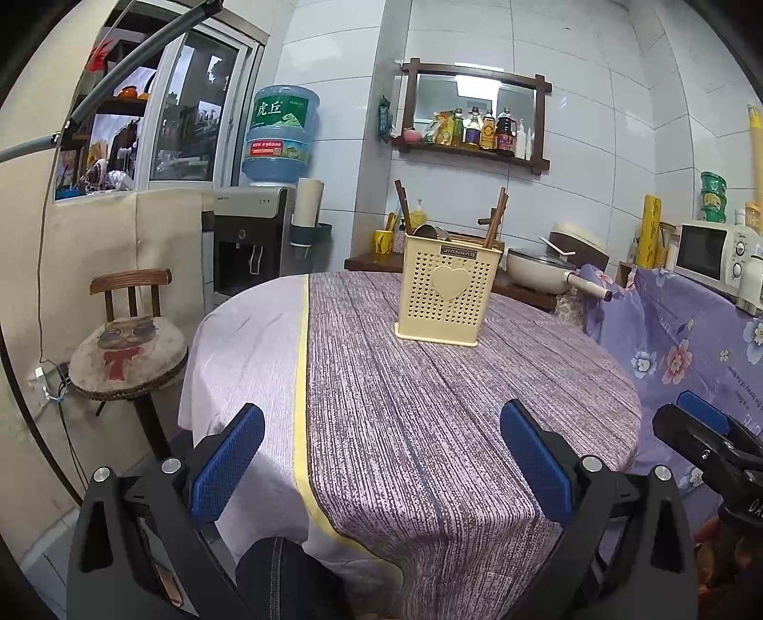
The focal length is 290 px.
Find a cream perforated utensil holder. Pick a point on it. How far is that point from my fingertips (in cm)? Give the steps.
Where the fingertips would meet: at (381, 396), depth: about 13.1 cm
Cream perforated utensil holder: at (448, 278), depth: about 40.6 cm
Forward = object depth - fingertip depth = 40.6 - 13.1 = 27.5 cm
Right of the fingertips: about 9.5 cm
Down from the fingertips: about -9.4 cm
Distance = sqrt(forward^2 + right^2 + down^2) = sqrt(27.5^2 + 9.5^2 + (-9.4)^2) = 30.6 cm
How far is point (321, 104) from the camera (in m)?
0.950
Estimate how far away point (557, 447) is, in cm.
7.3
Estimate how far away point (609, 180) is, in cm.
102.5
